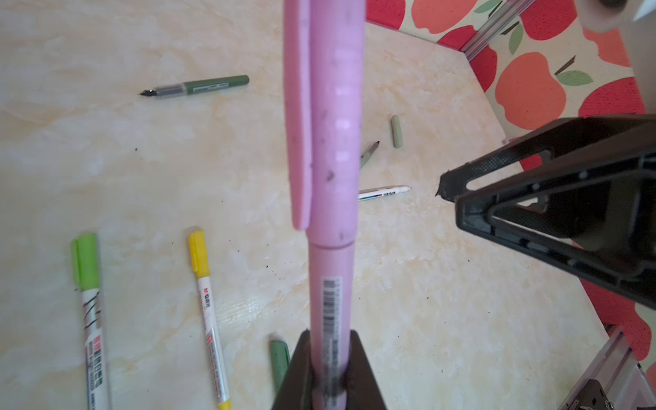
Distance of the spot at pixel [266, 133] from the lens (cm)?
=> That's 32.7 cm.
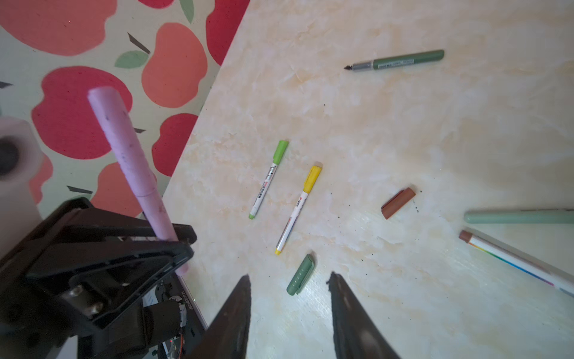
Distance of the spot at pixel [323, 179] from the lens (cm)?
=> That's 29.8 cm.
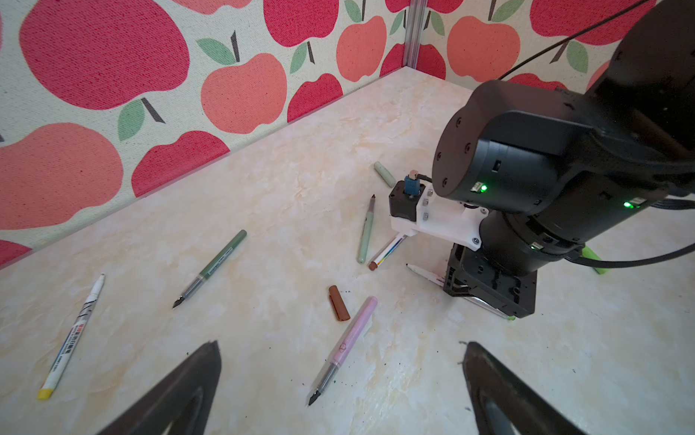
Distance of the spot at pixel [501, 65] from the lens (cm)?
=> That's 63.3 cm.
